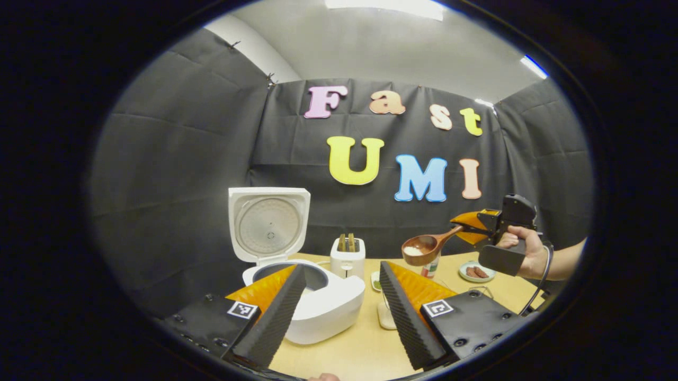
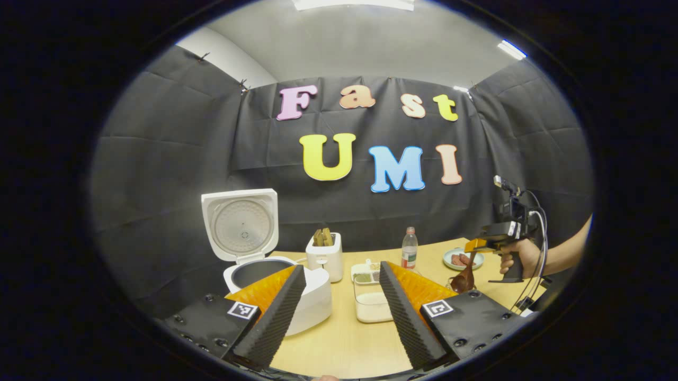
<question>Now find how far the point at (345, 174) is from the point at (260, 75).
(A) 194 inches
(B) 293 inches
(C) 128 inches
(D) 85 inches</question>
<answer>D</answer>
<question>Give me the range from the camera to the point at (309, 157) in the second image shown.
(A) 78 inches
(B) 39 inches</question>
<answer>B</answer>
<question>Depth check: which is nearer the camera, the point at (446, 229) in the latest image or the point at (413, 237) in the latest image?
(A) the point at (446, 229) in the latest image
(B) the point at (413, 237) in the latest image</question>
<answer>B</answer>
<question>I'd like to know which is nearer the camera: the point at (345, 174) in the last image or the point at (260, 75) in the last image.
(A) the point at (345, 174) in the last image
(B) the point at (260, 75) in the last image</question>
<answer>A</answer>
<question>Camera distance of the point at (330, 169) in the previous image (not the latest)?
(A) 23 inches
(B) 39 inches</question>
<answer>B</answer>
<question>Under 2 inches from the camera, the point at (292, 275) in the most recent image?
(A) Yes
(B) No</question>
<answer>B</answer>
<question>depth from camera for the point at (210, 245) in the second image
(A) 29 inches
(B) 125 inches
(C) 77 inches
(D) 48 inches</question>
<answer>A</answer>
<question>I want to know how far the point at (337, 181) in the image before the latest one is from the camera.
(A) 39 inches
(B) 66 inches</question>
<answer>A</answer>
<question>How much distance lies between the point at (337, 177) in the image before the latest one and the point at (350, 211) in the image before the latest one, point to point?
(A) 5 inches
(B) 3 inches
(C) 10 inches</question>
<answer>C</answer>
